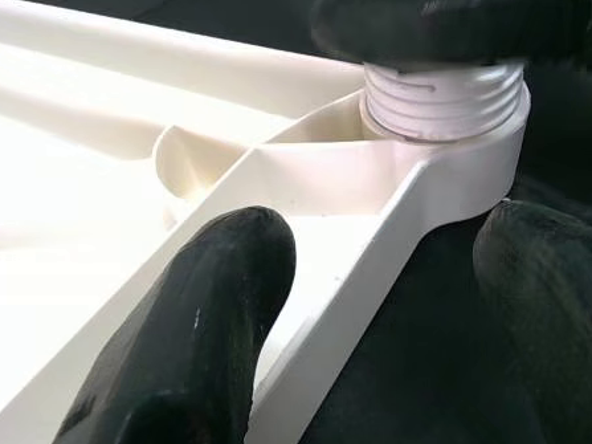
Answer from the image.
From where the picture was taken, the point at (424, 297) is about 16.1 centimetres away.
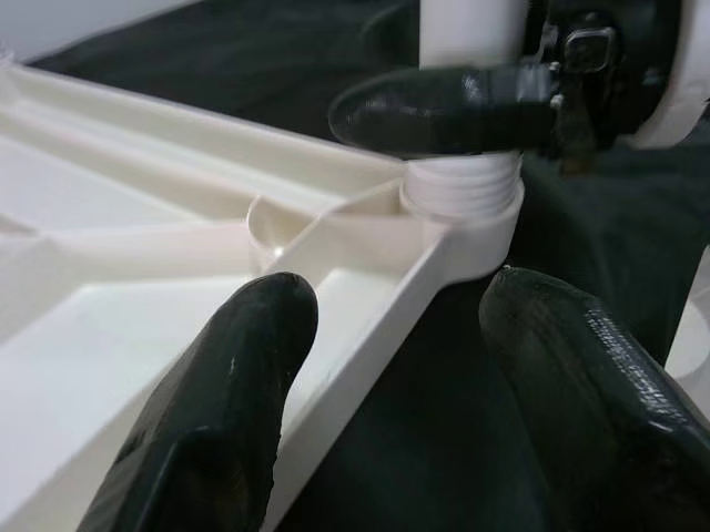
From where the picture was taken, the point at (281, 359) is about 7.7 centimetres away.
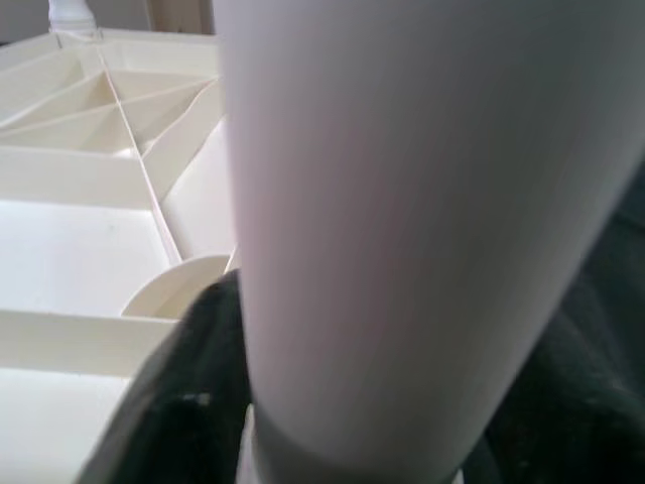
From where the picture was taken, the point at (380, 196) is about 4.8 centimetres away.
